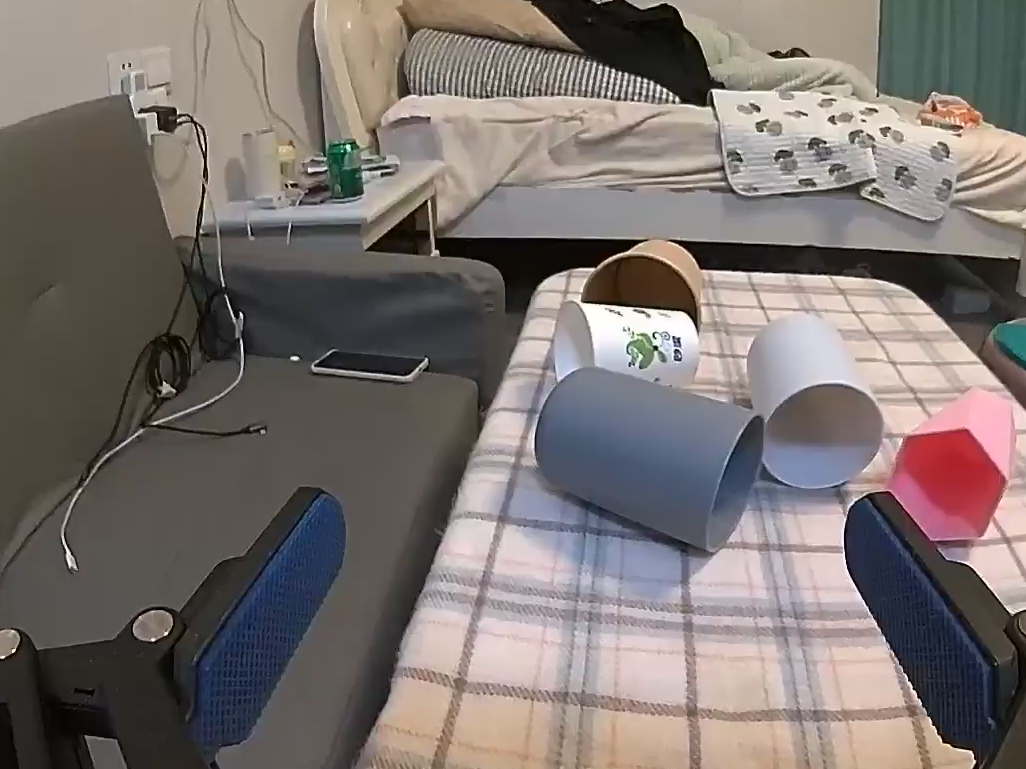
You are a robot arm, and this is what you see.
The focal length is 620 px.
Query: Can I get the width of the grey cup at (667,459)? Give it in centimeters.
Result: My estimate is 6.7 centimeters.
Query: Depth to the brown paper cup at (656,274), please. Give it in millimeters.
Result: Maybe 446 millimeters.
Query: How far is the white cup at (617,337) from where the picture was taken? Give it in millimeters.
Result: I'd say 378 millimeters.
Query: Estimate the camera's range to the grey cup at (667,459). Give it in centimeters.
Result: I'd say 26.8 centimeters.
